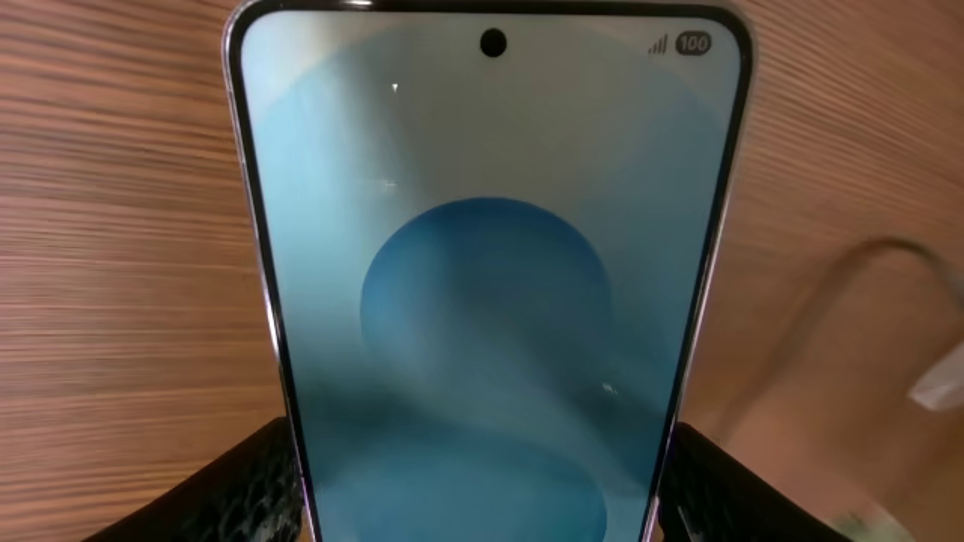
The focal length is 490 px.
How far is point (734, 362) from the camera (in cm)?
28.2
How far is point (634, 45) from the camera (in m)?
0.06
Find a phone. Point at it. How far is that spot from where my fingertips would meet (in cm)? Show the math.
Where the fingertips would meet: pixel (477, 445), depth ≈ 9.5 cm
Phone: pixel (487, 142), depth ≈ 6.6 cm
Forward = object depth - fingertip depth = 6.6 - 9.5 = -2.9 cm
Right of the fingertips ≈ 0.2 cm
Down from the fingertips ≈ -5.1 cm
Total distance = sqrt(forward^2 + right^2 + down^2) = sqrt((-2.9)^2 + 0.2^2 + (-5.1)^2) = 5.9 cm
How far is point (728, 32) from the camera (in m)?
0.06
